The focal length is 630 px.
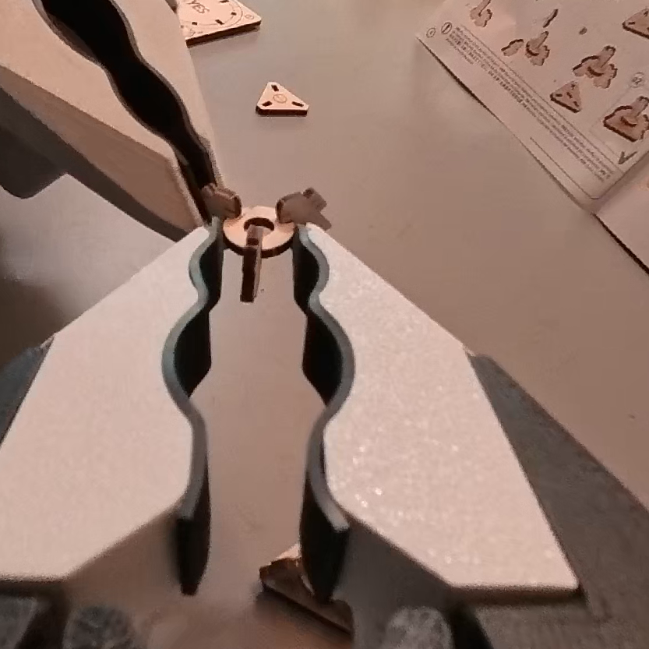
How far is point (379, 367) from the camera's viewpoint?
9.3cm

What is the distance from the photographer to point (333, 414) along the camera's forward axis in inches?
3.48

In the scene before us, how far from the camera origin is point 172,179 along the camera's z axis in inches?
5.79

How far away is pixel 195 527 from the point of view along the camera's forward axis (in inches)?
2.86
